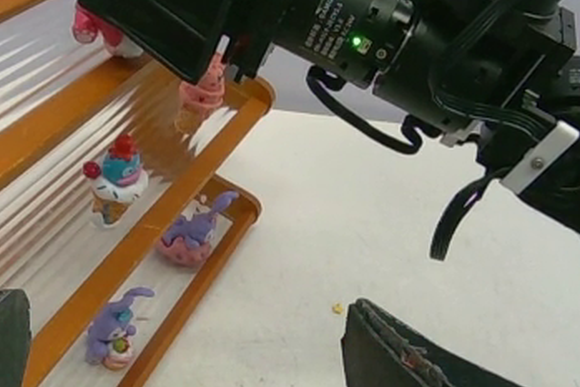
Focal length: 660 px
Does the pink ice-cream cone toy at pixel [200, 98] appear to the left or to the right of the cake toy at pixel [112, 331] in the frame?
right

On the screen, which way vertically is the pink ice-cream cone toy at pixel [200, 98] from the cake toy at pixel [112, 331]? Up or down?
up

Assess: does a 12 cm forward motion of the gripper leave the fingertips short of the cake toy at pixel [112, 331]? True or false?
true

